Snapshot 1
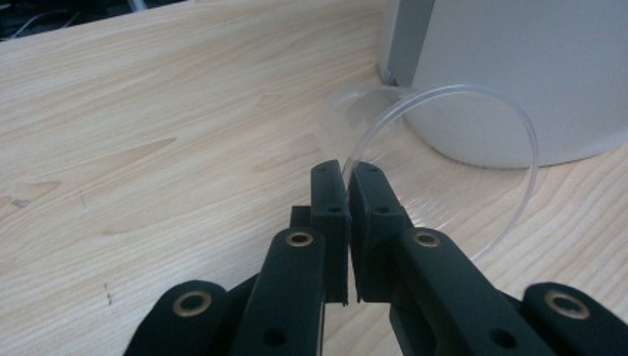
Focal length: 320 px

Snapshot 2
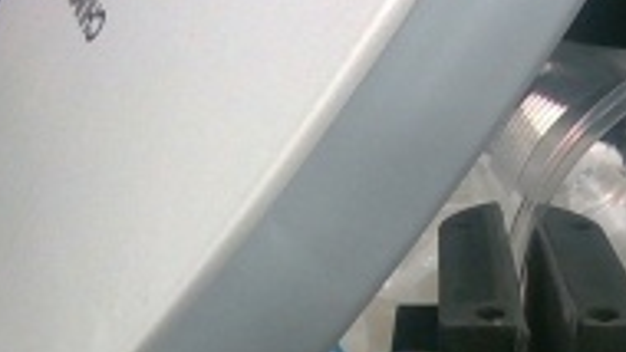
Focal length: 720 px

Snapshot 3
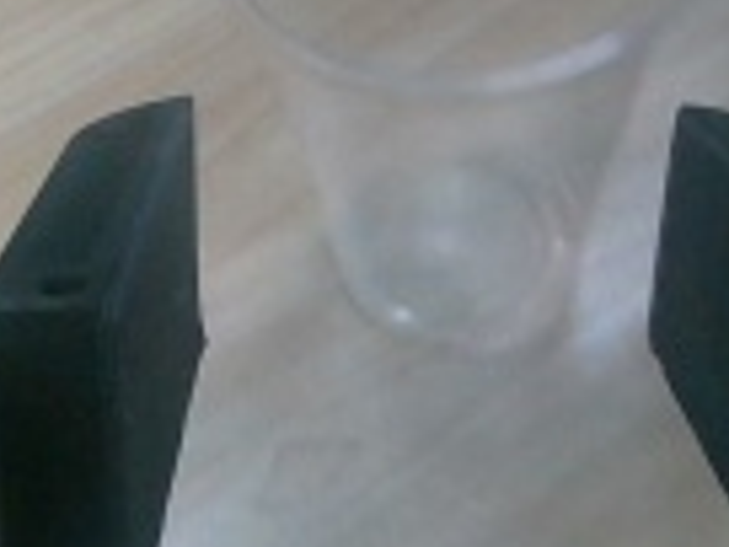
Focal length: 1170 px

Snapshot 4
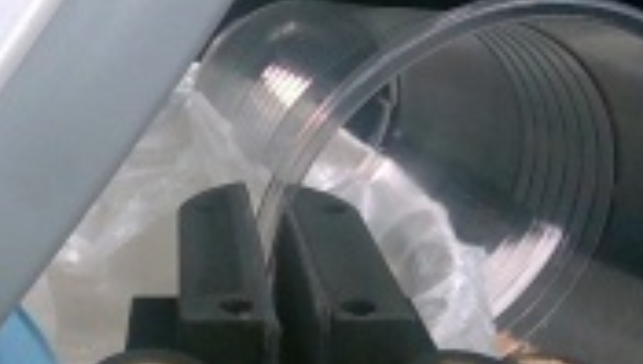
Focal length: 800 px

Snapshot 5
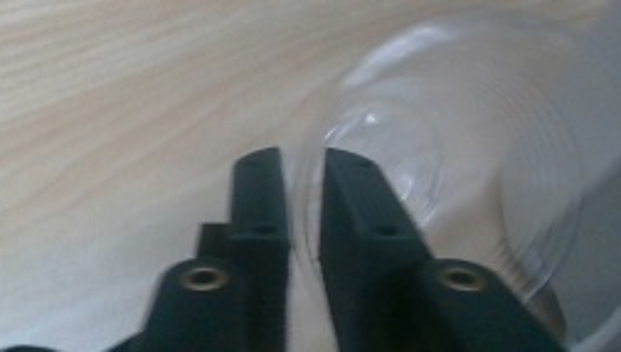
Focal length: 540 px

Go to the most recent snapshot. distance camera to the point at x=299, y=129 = 21.9 centimeters
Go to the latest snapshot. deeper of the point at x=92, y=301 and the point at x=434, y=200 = The point at x=434, y=200
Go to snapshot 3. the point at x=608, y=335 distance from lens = 22.6 centimeters
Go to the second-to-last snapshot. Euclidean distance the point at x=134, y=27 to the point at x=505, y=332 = 14.6 centimeters
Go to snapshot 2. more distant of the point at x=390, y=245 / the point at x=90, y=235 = The point at x=90, y=235
